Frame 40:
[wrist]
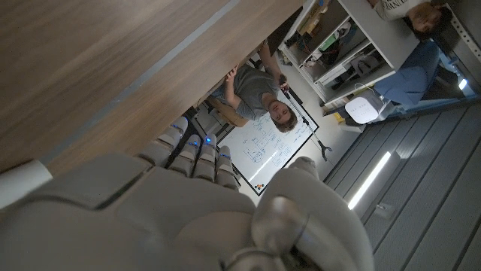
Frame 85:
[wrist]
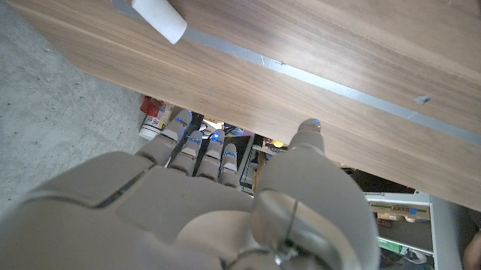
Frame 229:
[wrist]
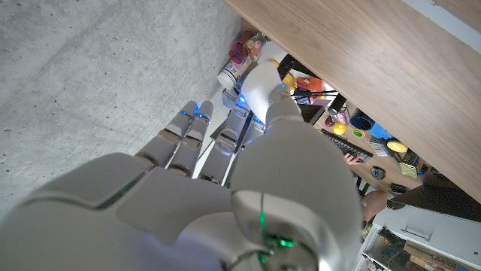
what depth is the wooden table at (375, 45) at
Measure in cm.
36 centimeters

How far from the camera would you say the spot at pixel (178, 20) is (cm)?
48 centimeters

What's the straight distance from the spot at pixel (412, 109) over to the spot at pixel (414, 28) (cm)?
20 centimeters

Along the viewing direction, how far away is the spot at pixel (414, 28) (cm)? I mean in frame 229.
30 centimeters

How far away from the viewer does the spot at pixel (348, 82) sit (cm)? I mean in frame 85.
23 centimeters

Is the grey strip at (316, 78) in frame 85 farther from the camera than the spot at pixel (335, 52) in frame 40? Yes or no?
No

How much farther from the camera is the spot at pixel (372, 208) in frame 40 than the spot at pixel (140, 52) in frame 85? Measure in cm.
128 centimeters

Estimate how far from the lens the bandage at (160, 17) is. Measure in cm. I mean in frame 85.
20 centimeters

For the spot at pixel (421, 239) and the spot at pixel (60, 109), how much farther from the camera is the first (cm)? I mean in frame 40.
97 centimeters

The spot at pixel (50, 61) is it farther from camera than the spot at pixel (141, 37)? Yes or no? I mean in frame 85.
Yes

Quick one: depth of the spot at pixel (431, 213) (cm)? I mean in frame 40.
122 centimeters

